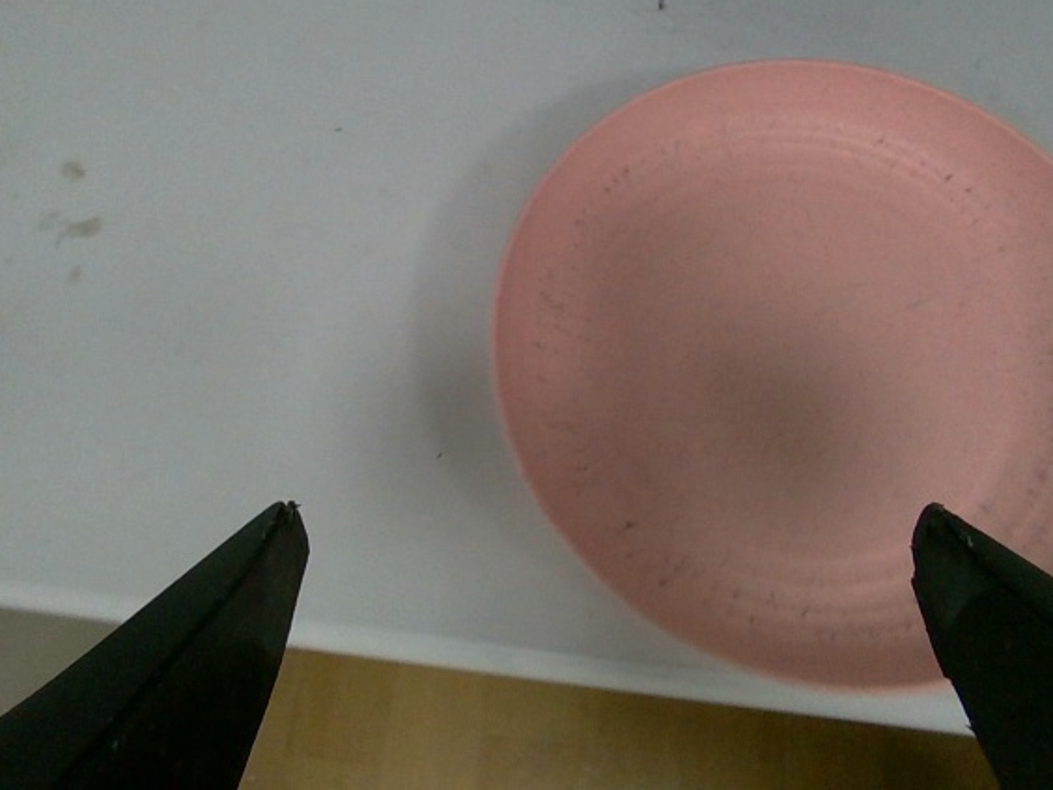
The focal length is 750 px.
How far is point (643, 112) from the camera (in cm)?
28.3
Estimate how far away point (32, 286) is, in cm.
30.3
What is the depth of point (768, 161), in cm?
29.7
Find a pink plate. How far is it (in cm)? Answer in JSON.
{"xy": [816, 370], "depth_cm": 27.0}
